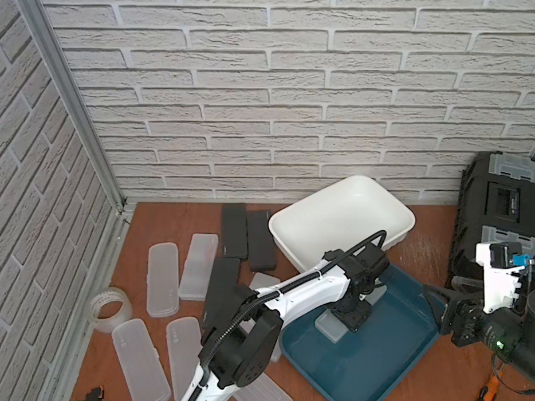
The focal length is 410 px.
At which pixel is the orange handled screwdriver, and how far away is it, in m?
(486, 396), 0.850 m
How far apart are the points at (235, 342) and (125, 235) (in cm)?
70.0
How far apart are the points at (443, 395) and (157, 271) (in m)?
0.74
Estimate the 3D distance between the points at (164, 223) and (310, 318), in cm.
52.0
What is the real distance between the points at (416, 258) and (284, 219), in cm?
36.6
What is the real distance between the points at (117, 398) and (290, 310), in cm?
49.9
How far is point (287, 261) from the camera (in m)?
1.08
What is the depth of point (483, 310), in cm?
53.9
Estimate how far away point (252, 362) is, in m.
0.57
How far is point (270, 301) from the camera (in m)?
0.60
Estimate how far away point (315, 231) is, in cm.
116.6
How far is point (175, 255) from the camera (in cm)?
109.5
